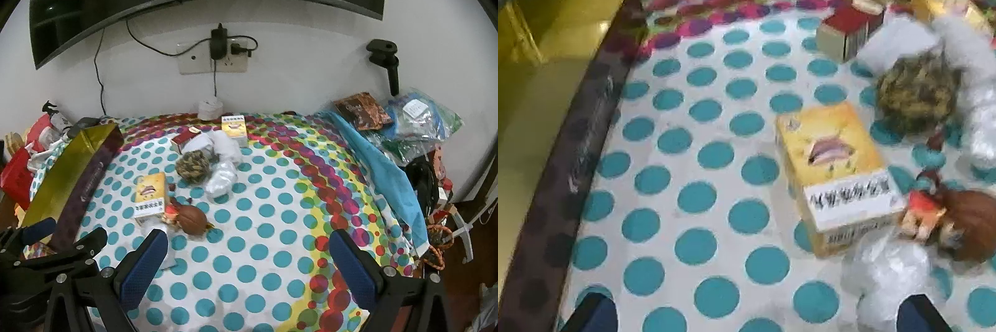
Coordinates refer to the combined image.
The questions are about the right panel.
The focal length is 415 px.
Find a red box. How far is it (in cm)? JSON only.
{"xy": [847, 32], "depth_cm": 30.6}
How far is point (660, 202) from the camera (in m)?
0.26
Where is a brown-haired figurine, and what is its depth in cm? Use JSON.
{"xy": [962, 225], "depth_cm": 19.2}
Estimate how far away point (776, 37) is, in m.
0.35
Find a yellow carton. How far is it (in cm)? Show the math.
Pixel: (837, 174)
Edges: (793, 189), (883, 157)
Apparent size = sqrt((883 - 793)**2 + (189 - 157)**2) = 96 px
True size ~ 5.5 cm
Distance = focal length * true size / apparent size = 415 * 5.5 / 96 = 23.8 cm
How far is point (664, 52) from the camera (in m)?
0.35
